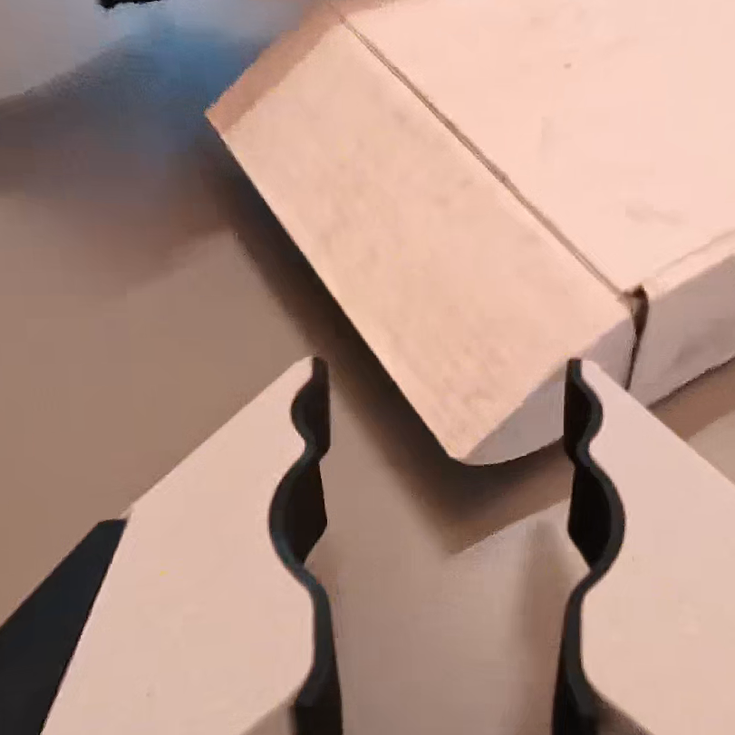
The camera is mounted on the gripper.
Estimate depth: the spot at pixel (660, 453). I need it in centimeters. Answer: Approx. 9.9 centimeters.
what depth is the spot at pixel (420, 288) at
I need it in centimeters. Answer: Approx. 18.0 centimeters.
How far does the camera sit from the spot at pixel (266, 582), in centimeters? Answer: Approx. 8.2 centimeters.
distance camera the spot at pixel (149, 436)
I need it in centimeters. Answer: Approx. 21.7 centimeters.
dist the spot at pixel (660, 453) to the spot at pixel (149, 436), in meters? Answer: Approx. 0.156 meters.
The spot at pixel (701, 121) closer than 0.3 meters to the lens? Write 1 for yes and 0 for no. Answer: 1
